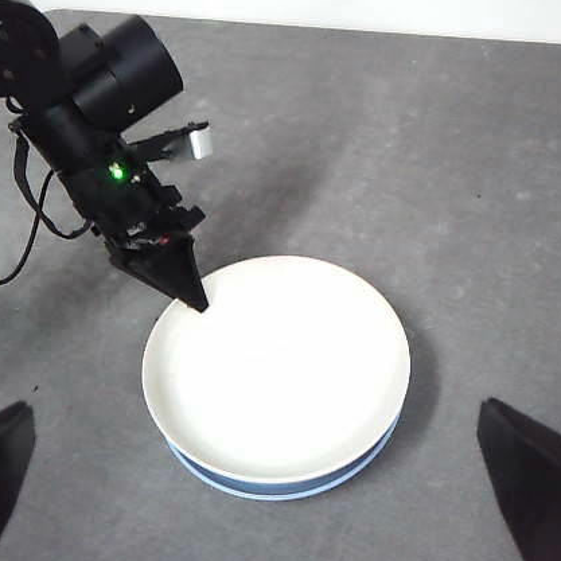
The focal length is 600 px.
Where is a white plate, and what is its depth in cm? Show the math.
Pixel: (273, 386)
Opposite edges: (143, 369), (408, 369)
Span in the image = 408 - 143 = 265 px
Physical span ≈ 20.7 cm
Distance = focal length × physical span / span in the image = 600 × 20.7 / 265 = 46.9 cm
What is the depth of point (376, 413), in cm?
45.0
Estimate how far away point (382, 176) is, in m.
0.648
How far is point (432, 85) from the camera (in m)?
0.735
